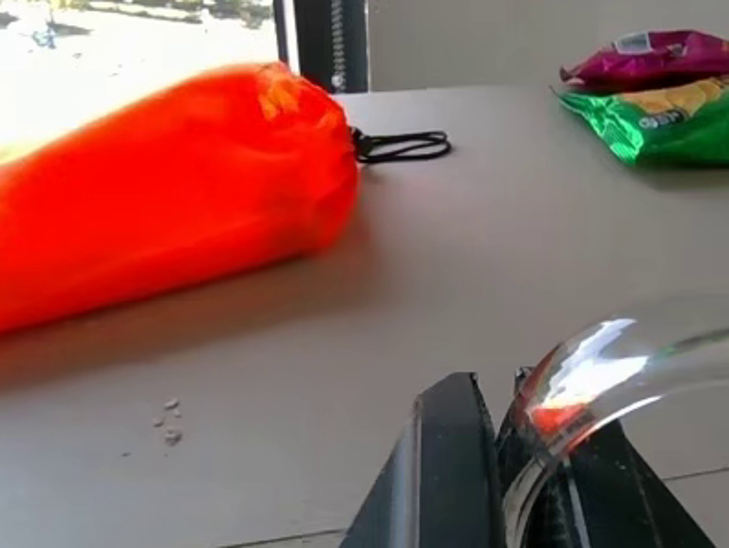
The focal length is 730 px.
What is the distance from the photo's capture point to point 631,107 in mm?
392

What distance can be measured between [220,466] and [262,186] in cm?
11.7

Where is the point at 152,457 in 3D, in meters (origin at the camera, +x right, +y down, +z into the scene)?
(-0.056, 0.049, 0.193)

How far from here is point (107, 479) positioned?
7.31 inches

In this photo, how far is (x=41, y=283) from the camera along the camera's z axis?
0.24 metres

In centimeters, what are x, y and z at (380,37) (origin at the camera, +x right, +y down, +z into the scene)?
(1.6, -21.1, 66.8)

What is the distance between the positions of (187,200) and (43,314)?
61 mm

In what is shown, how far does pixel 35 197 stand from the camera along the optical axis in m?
0.25

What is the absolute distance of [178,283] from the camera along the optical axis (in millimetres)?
263

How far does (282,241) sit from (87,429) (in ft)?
0.33

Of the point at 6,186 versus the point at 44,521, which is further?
the point at 6,186

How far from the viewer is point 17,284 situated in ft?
0.78

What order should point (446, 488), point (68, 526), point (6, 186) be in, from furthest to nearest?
point (6, 186), point (68, 526), point (446, 488)

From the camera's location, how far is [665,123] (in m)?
0.36

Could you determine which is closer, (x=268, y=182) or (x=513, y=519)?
(x=513, y=519)

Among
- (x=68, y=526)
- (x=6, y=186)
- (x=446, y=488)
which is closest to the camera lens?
(x=446, y=488)

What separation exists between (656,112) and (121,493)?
0.32 meters

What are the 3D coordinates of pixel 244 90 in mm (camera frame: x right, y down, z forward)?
(-45, -70, 289)

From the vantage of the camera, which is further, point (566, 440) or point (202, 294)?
point (202, 294)

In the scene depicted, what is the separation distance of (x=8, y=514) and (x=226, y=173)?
0.14 metres

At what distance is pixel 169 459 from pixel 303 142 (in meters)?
0.14

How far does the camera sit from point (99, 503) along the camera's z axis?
177 mm

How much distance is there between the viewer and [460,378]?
84 millimetres
